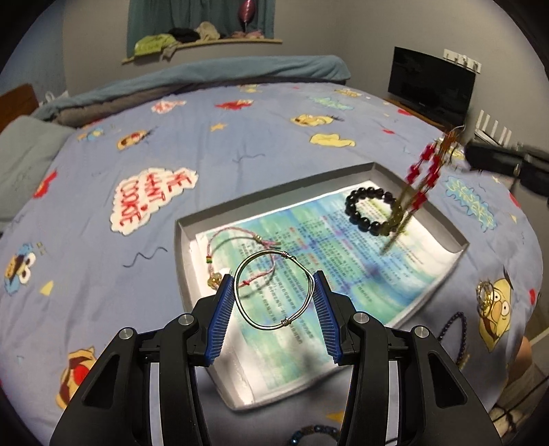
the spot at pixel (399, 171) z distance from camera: 0.337 meters
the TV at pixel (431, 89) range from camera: 0.939 meters
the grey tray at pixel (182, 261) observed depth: 0.186 meters
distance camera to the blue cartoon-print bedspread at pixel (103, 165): 0.356 meters
